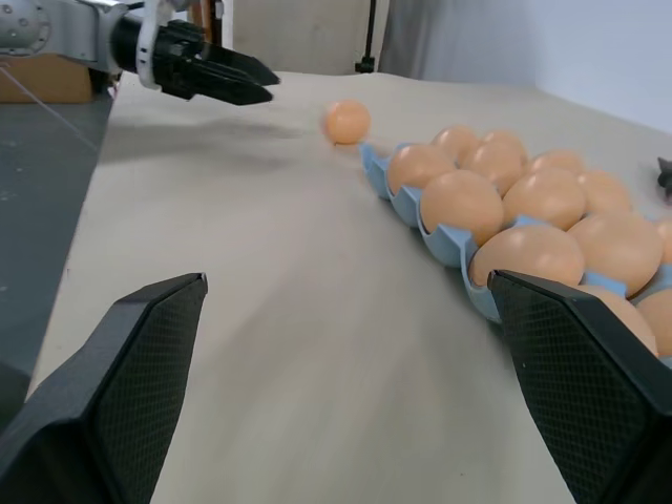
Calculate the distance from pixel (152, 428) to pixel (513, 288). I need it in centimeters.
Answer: 7.9 cm.
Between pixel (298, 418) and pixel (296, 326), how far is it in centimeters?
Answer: 4.7 cm.
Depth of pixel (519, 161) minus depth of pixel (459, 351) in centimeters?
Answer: 9.3 cm.
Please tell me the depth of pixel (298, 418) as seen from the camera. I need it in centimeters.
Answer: 14.4 cm.
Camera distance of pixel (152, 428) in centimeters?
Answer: 7.1 cm.
